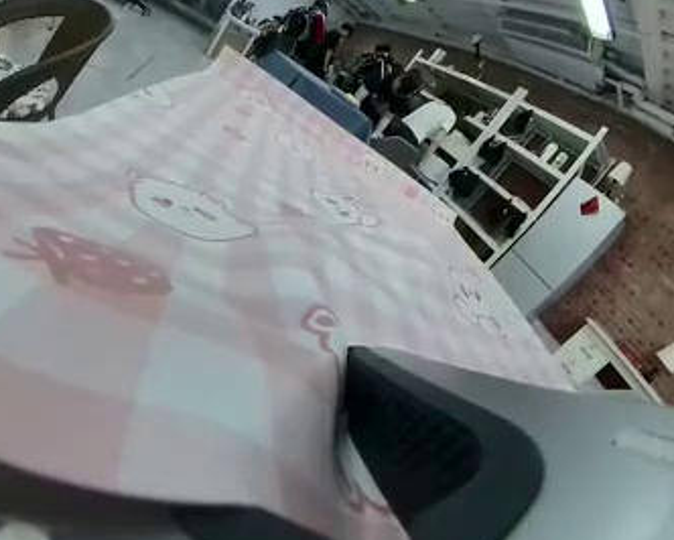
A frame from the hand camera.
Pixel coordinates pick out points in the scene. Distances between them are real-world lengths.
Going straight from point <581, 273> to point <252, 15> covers 6.27 m.
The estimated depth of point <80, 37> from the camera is 0.63 m.
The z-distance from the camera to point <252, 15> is 4.21 m.
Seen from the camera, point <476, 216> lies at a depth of 3.25 m.
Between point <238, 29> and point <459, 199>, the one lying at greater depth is point <238, 29>.
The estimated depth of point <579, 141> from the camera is 2.16 m.
